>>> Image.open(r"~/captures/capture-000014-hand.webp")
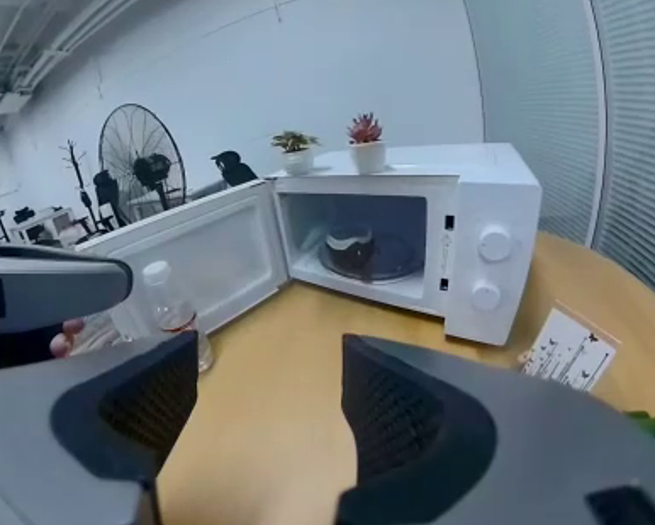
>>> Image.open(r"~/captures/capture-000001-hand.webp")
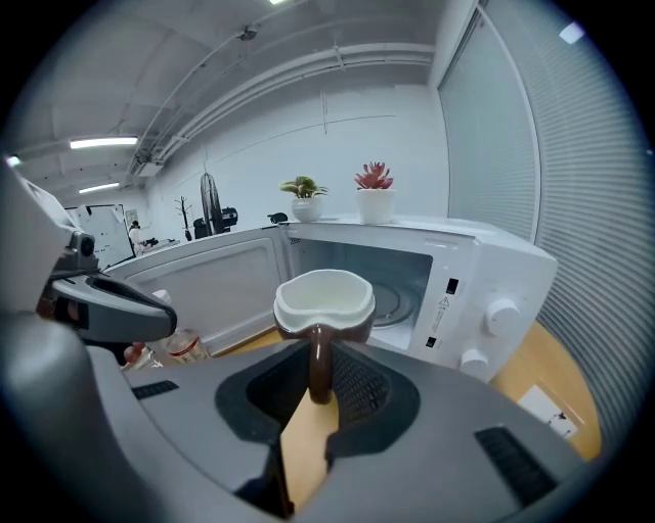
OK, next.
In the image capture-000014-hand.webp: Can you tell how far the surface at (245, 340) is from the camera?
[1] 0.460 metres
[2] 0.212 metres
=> 1
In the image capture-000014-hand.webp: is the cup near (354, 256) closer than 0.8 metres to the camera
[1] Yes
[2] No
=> 1
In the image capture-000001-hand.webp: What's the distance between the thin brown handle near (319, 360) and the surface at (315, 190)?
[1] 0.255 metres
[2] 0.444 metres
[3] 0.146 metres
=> 1
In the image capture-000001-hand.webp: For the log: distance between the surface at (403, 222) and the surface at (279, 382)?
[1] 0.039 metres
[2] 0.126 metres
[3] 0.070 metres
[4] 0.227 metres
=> 4
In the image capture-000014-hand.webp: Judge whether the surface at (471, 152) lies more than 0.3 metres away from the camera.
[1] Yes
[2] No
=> 1
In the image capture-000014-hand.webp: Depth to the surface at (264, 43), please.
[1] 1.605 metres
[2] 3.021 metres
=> 1
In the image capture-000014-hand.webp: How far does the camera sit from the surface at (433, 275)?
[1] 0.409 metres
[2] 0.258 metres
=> 1
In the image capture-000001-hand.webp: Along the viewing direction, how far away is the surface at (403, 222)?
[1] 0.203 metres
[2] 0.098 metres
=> 1
